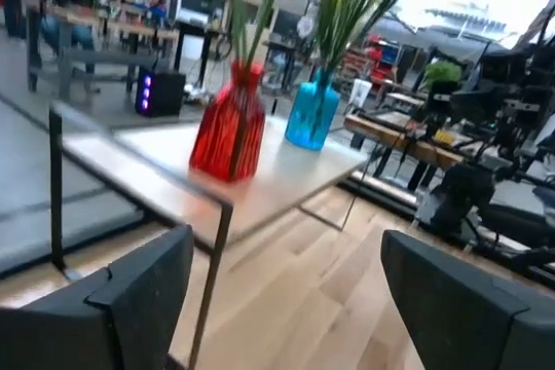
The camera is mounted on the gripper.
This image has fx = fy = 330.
Prompt: If a laser pointer held at the teal vase at [318, 98] put its dot on the red vase at [229, 139], in which direction across the image was it shining, left or right?
Response: left

Prompt: Which way, right or left in the camera's view, would the teal vase at [318, 98] move if kicked on the side turned toward the red vase at [229, 139]?
Response: right

Prompt: Which direction should the red vase at [229, 139] be pushed, toward the camera or away from the camera, so it ends up the same distance from the lens as the teal vase at [318, 98]?
Response: away from the camera

